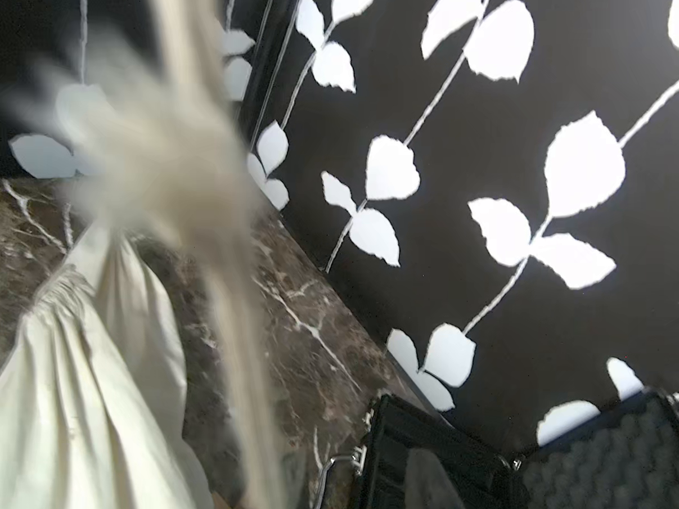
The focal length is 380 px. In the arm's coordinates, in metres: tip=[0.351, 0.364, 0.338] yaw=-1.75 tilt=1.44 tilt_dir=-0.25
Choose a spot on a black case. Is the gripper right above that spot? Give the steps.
Black case: at (626, 467)
Going straight down, the gripper lands: below the image
Gap right in the image ≈ 0.385 m
Gap up in the image ≈ 0.151 m
Image right, in the arm's axes = (cos(yaw), sin(yaw)) = (cos(-1.75), sin(-1.75)) = (-0.178, -0.984)
Image up, in the arm's axes = (-sin(yaw), cos(yaw)) = (0.984, -0.178)
Move = gap right · image right + gap up · image up = 0.385 · (-0.178, -0.984) + 0.151 · (0.984, -0.178) = (0.080, -0.406) m
New position = tip + move = (0.351, 0.364) + (0.080, -0.406) = (0.431, -0.042) m
Distance to move = √(0.080² + (-0.406)²) = 0.414 m
Lined up (within 0.02 m)? 0.414 ≥ 0.02, so no
